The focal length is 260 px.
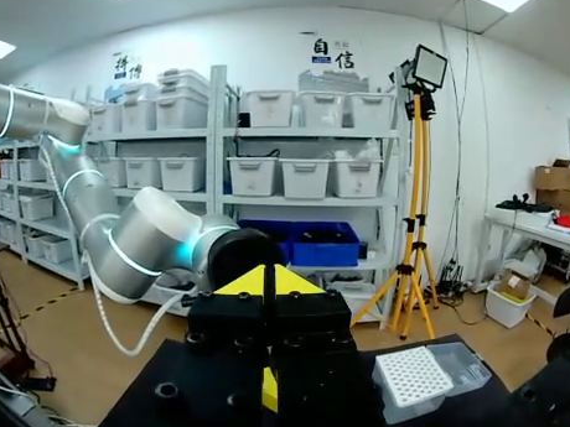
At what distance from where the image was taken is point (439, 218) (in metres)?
2.079

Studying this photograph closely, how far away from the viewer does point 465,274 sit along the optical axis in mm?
2188

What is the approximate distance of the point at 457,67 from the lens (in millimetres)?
1827

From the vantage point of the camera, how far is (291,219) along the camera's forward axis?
2147 mm

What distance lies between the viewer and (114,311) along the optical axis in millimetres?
1649

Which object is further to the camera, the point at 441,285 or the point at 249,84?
the point at 441,285

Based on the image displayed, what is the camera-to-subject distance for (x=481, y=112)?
190.7 cm

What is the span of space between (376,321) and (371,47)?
7.370ft

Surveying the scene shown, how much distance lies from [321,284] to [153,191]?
64.39 inches

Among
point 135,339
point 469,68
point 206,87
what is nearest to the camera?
point 135,339

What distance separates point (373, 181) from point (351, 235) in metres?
0.438

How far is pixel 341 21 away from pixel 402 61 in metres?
0.654

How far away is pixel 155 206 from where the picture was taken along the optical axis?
31.2cm

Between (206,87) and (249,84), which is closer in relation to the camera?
(206,87)

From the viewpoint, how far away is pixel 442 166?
200.0 cm

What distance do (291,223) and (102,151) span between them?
1.907 metres

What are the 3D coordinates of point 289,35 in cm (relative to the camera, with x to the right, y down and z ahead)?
(5.5, -151.8, 186.6)

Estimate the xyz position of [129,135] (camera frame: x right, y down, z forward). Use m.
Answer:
(-1.106, -0.521, 1.559)

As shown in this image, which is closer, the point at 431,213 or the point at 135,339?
the point at 135,339

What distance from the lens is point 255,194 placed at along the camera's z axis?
1.560m

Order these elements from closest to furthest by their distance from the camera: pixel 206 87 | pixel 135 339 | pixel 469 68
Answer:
pixel 135 339 → pixel 206 87 → pixel 469 68

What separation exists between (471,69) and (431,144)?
1.015 m

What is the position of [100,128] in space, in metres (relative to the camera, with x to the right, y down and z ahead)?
(-1.422, -0.607, 1.570)
